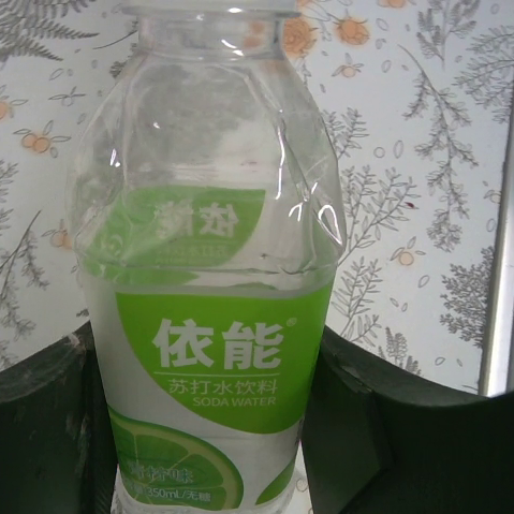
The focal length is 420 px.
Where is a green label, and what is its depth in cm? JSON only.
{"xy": [234, 358], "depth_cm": 8.5}
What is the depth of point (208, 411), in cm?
9.3
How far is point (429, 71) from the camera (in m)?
0.250
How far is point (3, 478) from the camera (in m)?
0.062
